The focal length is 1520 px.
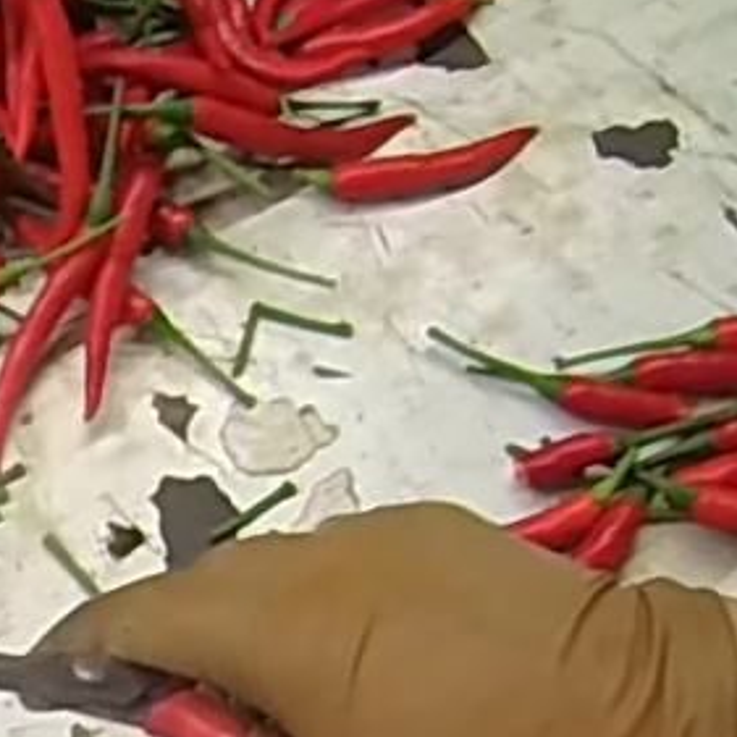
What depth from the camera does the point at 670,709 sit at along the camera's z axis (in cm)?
30.2

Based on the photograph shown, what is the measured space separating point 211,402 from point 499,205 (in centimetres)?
12.2

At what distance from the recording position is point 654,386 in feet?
1.56

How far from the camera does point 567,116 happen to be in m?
0.54

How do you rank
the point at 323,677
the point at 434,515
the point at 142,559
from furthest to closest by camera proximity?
the point at 142,559 → the point at 434,515 → the point at 323,677

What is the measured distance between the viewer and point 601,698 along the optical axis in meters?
0.30

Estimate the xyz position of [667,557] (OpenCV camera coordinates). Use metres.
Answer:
(0.087, 0.055, 0.454)

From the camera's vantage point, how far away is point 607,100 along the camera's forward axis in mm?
541

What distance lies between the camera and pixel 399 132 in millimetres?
525

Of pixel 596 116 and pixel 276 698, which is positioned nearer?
pixel 276 698

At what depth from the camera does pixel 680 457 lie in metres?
0.47

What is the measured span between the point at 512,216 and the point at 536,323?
0.04 meters

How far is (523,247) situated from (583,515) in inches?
3.97

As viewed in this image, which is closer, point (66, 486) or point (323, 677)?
point (323, 677)

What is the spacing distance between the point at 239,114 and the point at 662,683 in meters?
0.25

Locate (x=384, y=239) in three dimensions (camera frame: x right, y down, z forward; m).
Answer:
(0.005, -0.043, 0.501)

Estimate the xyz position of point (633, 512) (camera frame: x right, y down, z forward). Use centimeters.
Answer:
(7.7, 4.2, 45.4)

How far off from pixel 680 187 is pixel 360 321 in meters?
0.13

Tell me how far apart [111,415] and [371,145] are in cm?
13.5

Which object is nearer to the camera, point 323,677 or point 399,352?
point 323,677

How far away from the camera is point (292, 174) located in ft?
1.65

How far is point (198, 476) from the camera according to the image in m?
0.46

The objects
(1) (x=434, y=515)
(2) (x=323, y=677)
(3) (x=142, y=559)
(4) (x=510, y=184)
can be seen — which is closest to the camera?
(2) (x=323, y=677)
